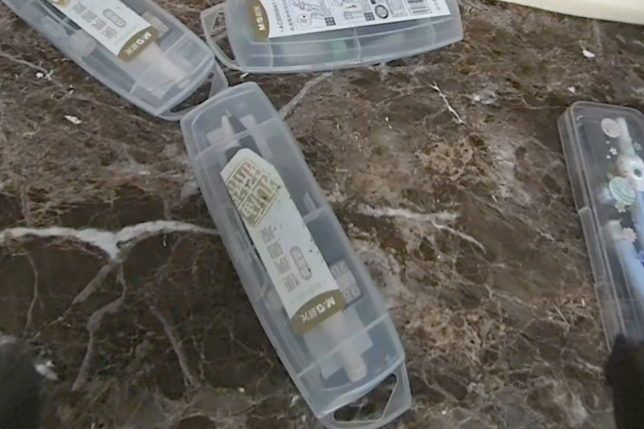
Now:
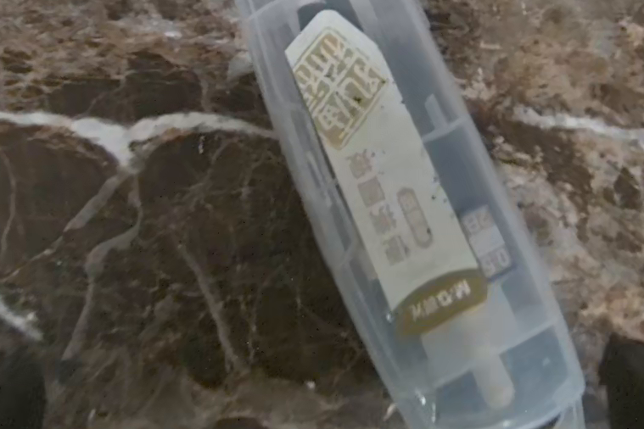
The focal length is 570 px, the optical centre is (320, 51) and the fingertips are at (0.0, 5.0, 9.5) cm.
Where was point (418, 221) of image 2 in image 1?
[303, 265]
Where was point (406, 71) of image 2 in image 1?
[292, 182]
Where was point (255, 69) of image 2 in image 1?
[200, 188]
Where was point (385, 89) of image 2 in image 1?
[280, 191]
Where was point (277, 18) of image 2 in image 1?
[213, 156]
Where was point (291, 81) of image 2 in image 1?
[224, 190]
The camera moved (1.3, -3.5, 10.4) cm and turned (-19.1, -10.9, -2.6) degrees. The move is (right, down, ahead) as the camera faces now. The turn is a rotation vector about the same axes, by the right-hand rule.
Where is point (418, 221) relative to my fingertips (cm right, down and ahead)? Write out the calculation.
In image 1: (303, 265)
Lens distortion: small, but non-square pixels can throw off triangulation
Depth: about 13.3 cm
Right of the camera: about 2.3 cm
Down from the camera: about 3.7 cm
From the fingertips = (right, down, depth) - fingertips = (2.3, 3.7, 13.3) - (0.0, 5.0, 9.5) = (2.3, -1.3, 3.8) cm
Between the fingers? no
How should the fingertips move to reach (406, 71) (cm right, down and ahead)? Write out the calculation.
In image 1: (292, 182)
Lens distortion: small, but non-square pixels can throw off triangulation
Depth: about 14.4 cm
Right of the camera = (x - centre x) * depth / focal length = (406 - 320) * 14.4 / 570 = 2.2 cm
Down from the camera = (y - centre y) * depth / focal length = (71 - 51) * 14.4 / 570 = 0.5 cm
From the fingertips = (right, down, depth) - fingertips = (2.2, 0.5, 14.4) - (0.0, 5.0, 9.5) = (2.2, -4.5, 4.9) cm
Between the fingers? no
